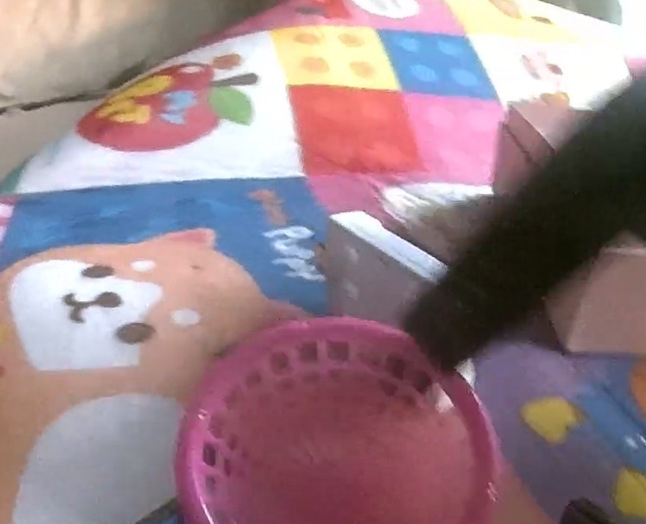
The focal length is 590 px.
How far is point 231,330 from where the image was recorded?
0.808ft

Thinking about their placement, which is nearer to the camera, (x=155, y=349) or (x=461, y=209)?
(x=155, y=349)

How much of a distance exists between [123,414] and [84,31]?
1.132m

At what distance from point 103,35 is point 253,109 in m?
0.854

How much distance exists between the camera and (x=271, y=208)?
0.370 m

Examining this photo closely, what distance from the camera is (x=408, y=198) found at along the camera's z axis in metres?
0.388

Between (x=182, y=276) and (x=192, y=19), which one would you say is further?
(x=192, y=19)

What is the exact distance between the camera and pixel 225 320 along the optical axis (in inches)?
9.98

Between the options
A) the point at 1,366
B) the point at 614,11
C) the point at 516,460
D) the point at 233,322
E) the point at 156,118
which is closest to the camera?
the point at 516,460

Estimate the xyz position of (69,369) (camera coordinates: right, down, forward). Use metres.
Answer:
(-0.099, 0.038, 0.212)

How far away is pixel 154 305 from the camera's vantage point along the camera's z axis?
262mm

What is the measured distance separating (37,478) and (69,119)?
95.2 centimetres

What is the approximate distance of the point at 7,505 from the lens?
0.150 metres

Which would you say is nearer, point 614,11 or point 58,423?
point 58,423

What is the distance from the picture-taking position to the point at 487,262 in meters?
0.115

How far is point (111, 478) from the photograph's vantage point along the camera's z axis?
165mm

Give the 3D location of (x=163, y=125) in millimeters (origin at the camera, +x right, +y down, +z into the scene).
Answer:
(-116, -102, 415)

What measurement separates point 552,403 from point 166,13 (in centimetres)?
115.2

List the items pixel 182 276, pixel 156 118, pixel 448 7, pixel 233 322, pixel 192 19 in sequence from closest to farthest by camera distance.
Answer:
pixel 233 322 < pixel 182 276 < pixel 156 118 < pixel 448 7 < pixel 192 19

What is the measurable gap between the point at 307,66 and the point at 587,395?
367 millimetres

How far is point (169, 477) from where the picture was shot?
16.8 centimetres

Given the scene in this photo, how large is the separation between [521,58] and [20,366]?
53.9cm

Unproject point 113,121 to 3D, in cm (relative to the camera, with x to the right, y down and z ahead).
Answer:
(-15.7, -10.9, 41.6)
